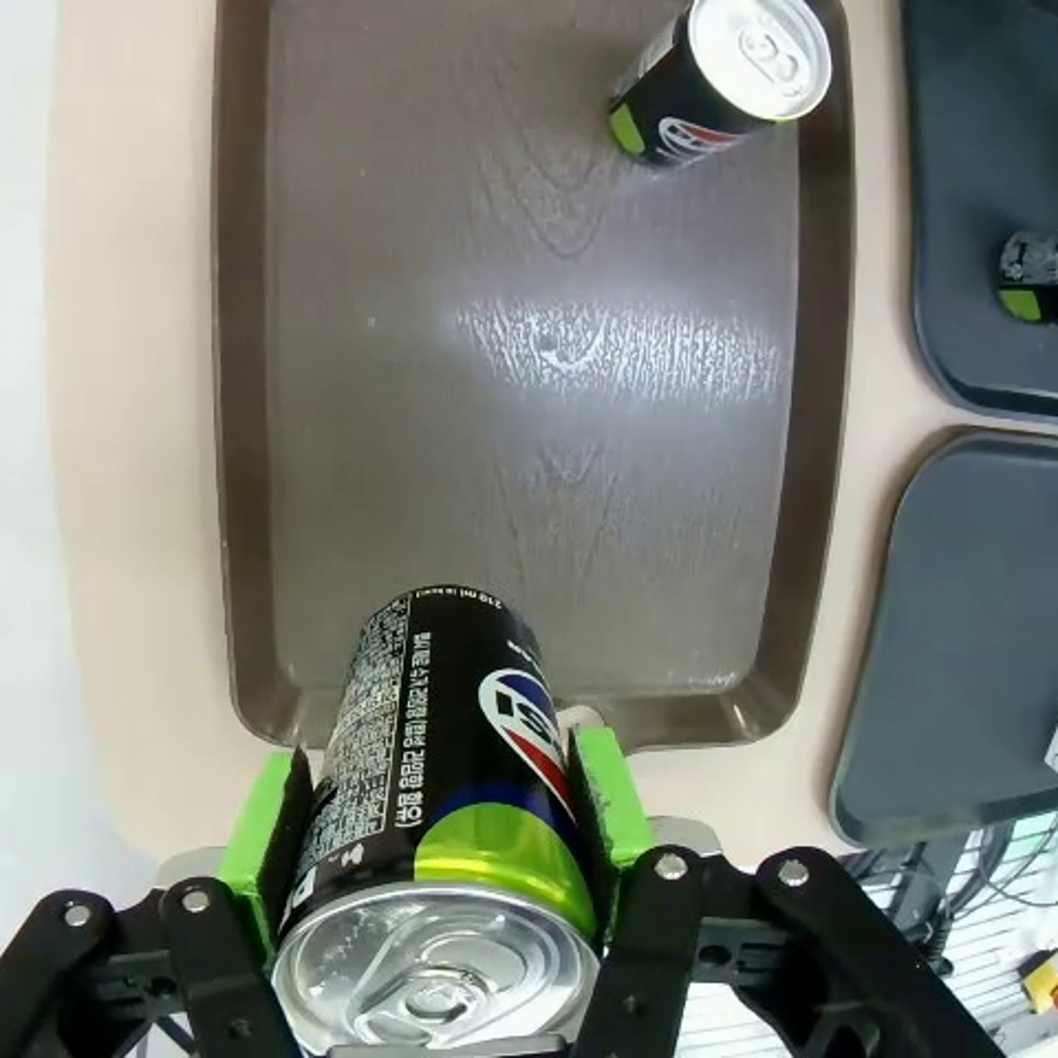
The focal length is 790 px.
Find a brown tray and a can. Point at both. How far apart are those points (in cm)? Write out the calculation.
Brown tray: at (532, 369), depth ≈ 34.7 cm
Can: at (439, 909), depth ≈ 9.5 cm
Difference in the image plane ≈ 14.2 cm
Depth difference = 34.7 − 9.5 = 25.2 cm
Distance = √(difference in the image plane² + depth difference²) = √(14.2² + 25.2²) = 28.9 cm
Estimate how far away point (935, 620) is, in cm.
39.3
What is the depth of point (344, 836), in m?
0.107
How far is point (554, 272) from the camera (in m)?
0.332
